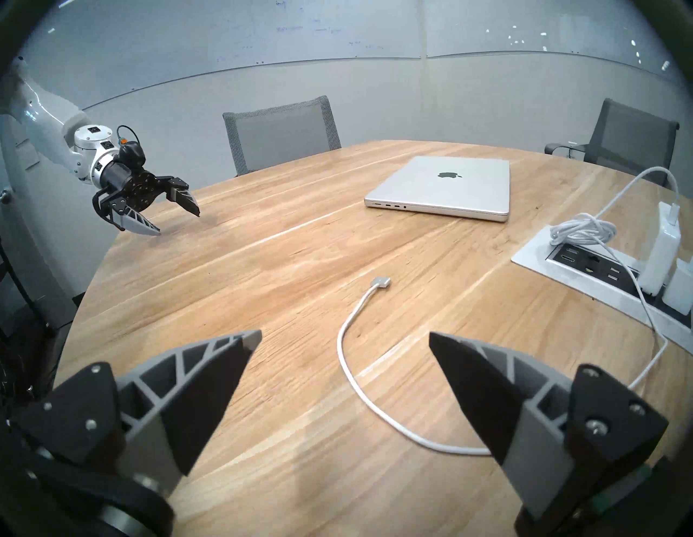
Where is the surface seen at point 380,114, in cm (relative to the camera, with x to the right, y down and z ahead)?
(35.1, -138.1, 237.3)

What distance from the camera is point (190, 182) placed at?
5.629ft

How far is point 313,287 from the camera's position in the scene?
28.2 cm

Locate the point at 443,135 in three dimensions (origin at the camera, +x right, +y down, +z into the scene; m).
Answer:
(1.041, -1.316, 2.621)

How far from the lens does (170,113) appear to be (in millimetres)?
1481

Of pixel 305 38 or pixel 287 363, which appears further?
pixel 305 38

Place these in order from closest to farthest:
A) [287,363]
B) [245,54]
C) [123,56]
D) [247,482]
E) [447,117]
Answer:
[247,482] → [287,363] → [123,56] → [245,54] → [447,117]

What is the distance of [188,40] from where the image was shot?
1350mm

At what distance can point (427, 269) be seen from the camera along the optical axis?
0.930 feet

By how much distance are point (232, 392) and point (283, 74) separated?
2239 millimetres

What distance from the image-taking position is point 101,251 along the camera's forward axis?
1597mm

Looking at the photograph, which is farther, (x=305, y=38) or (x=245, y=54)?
(x=305, y=38)

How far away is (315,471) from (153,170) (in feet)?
6.551

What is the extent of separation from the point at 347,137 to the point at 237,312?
2.326 meters

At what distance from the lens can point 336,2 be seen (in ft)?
5.680

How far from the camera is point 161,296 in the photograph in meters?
0.300

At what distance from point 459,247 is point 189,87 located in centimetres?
195.7

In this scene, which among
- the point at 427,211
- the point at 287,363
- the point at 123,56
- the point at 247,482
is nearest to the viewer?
the point at 247,482

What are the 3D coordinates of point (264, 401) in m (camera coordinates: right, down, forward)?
(-0.056, 0.099, 0.179)

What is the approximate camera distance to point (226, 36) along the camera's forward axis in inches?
57.63

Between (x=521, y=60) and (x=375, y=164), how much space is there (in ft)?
7.160

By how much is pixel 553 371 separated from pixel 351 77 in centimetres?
255.7

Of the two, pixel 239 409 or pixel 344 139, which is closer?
pixel 239 409
